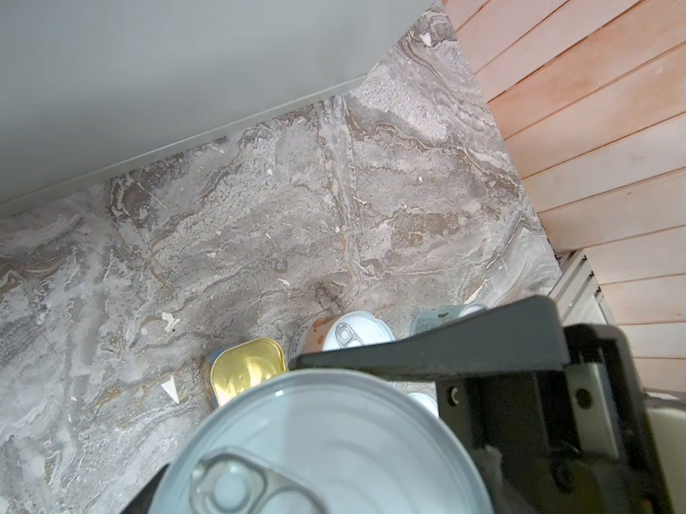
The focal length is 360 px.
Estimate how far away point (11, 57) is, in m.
0.132
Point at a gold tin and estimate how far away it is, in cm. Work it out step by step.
Pixel: (237, 367)
Endpoints: (205, 385), (279, 346)
Apparent size = √((279 − 205)² + (385 − 346)²) = 84 px
Physical size ≈ 5.6 cm
Depth = focal length × physical size / apparent size = 360 × 5.6 / 84 = 24.0 cm
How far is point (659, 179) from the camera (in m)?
0.490
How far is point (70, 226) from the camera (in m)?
0.254
